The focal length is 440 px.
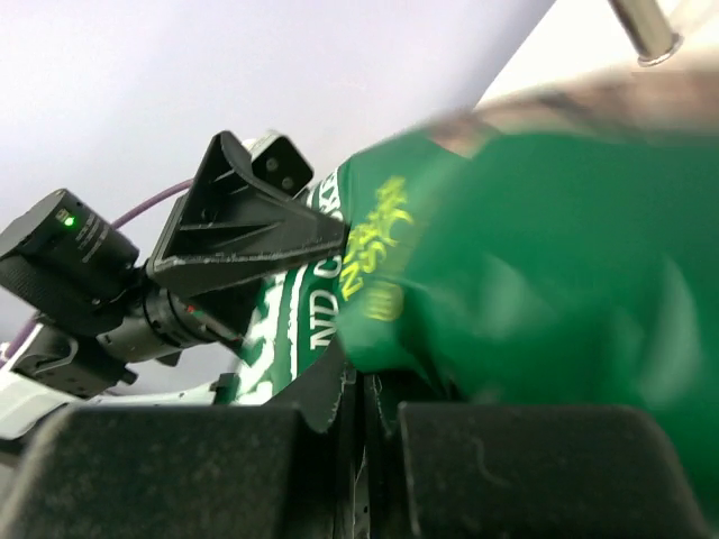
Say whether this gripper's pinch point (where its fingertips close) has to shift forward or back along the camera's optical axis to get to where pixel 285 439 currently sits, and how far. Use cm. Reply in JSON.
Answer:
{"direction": "back", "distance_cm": 11.0}

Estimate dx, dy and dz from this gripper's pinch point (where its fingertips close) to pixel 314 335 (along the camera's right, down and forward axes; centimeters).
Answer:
(-1.6, 0.2, 0.7)

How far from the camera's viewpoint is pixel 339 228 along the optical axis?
0.170 metres

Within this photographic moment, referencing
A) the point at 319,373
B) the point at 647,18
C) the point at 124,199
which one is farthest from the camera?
the point at 124,199

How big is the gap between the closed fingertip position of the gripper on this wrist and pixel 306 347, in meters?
0.020

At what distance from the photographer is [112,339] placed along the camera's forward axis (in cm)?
27.6

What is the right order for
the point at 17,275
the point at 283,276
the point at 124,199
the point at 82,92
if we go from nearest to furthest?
the point at 283,276, the point at 17,275, the point at 82,92, the point at 124,199

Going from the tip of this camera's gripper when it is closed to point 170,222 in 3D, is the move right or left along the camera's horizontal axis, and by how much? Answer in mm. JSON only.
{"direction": "left", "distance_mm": 87}

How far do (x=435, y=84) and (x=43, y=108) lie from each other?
0.524m

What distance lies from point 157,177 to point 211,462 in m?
0.644

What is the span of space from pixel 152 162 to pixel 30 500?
63.9cm

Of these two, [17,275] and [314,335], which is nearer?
[314,335]

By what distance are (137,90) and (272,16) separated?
0.196m

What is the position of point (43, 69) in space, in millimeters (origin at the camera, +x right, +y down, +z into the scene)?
(-380, -244, 516)

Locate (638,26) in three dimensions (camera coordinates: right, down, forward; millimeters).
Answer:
(200, -181, 317)

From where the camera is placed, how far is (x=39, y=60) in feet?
1.681

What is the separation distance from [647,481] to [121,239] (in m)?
0.284

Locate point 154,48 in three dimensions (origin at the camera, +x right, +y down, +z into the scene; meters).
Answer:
(-0.260, -0.280, 0.540)

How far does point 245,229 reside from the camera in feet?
0.634

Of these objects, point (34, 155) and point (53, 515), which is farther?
point (34, 155)

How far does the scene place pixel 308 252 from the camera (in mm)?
170

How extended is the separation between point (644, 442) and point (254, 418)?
0.031m

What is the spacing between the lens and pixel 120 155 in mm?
574

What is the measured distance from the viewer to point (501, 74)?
0.641 m

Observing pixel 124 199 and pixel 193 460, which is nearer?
pixel 193 460

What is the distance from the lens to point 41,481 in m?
0.030

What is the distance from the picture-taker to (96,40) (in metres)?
0.520
